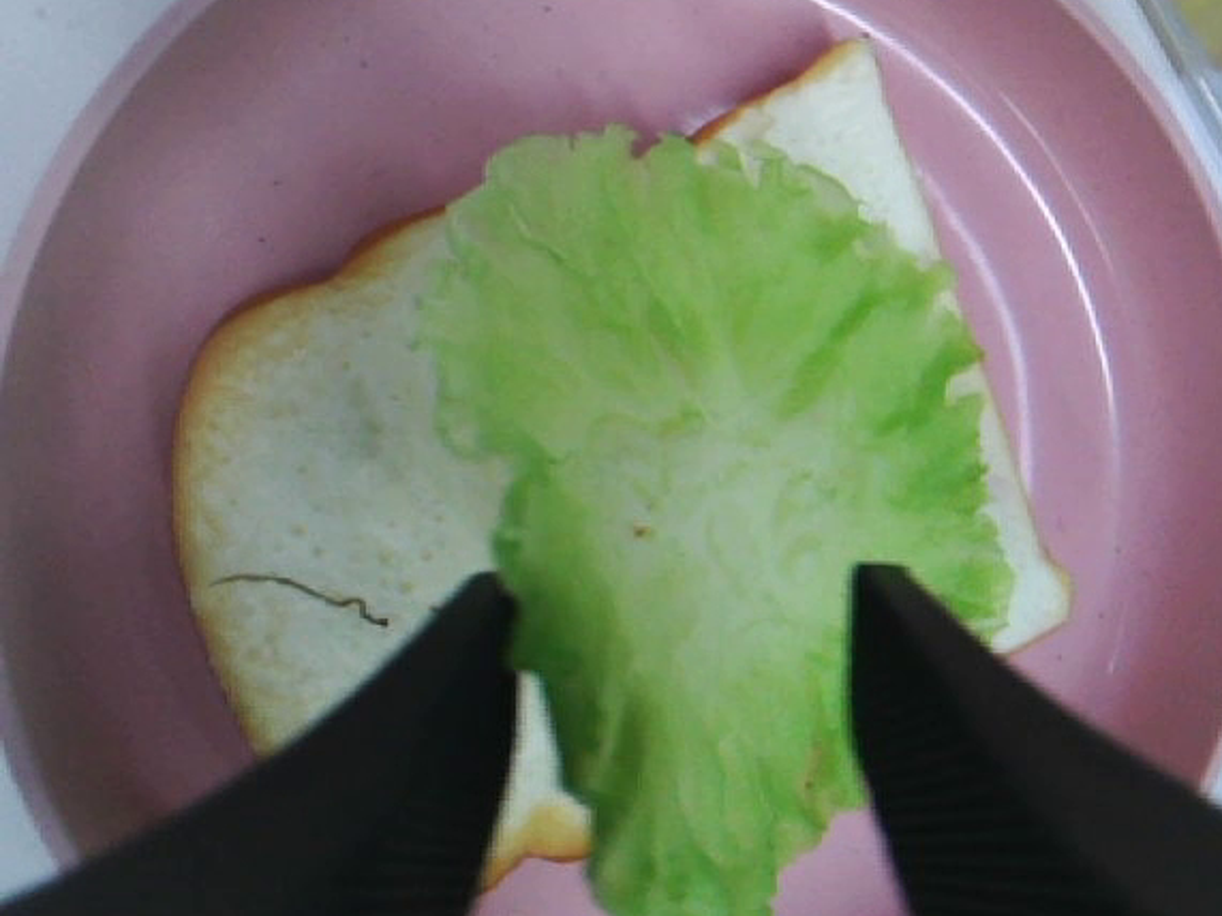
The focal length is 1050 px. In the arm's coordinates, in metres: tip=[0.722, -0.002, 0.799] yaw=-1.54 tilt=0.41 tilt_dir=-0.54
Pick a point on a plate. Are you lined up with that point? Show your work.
Plate: at (334, 82)
Going straight down, the gripper lands at: (588, 539)
Gap right in the picture ~ -0.042 m
Gap up in the picture ~ 0.074 m
Picture right, in the arm's axes = (cos(yaw), sin(yaw)) = (cos(-1.54), sin(-1.54)) = (0.031, -1.000)
Picture up, in the arm's axes = (-sin(yaw), cos(yaw)) = (1.000, 0.031)
Move = gap right * picture right + gap up * picture up = -0.042 * (0.031, -1.000) + 0.074 * (1.000, 0.031) = (0.073, 0.044) m
Target = tip + move = (0.722, -0.002) + (0.073, 0.044) = (0.795, 0.042) m
Distance to move = sqrt(0.073**2 + 0.044**2) = 0.085 m
Lined up (within 0.02 m)? 0.085 >= 0.02, so no
